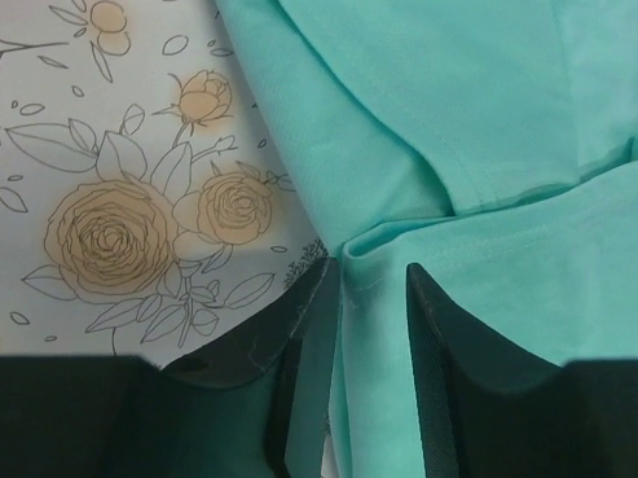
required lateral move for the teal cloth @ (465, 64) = Right.
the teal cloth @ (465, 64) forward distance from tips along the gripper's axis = 79 millimeters.
